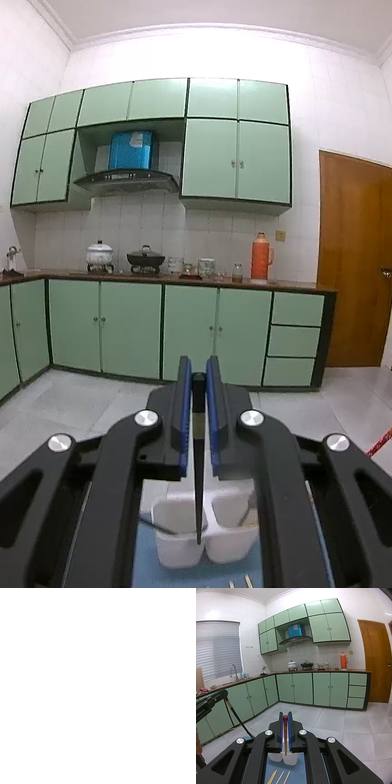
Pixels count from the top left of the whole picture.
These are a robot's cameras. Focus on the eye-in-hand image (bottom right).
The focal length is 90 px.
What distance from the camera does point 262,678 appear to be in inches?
75.07

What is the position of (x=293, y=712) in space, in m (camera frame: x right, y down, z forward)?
(-0.012, 0.539, 1.843)

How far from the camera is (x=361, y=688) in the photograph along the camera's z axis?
139.7 centimetres

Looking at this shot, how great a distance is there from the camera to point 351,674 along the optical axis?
1.453 metres

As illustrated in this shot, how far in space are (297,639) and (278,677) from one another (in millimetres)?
1015

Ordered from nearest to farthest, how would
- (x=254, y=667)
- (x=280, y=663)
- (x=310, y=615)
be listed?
(x=310, y=615) < (x=254, y=667) < (x=280, y=663)

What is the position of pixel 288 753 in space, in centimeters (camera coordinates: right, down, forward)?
(-1.5, 25.8, 28.5)

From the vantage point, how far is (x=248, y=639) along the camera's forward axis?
6.719 ft

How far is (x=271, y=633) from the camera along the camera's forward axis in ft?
7.001

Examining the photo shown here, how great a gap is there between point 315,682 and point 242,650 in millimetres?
1905

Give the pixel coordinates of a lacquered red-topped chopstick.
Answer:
(285, 736)

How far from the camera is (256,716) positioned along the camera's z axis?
1757 mm

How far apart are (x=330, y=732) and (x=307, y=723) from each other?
1.380 feet

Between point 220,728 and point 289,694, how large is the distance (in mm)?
1683

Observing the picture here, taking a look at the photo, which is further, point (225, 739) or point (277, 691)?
point (277, 691)

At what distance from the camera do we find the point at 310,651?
226.0 centimetres

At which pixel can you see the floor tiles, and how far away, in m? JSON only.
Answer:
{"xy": [338, 720], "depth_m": 1.376}

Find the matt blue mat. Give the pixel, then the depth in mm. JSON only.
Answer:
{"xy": [300, 769], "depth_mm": 292}

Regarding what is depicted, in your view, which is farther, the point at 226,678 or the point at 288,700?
the point at 288,700

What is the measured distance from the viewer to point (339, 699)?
167.8 cm
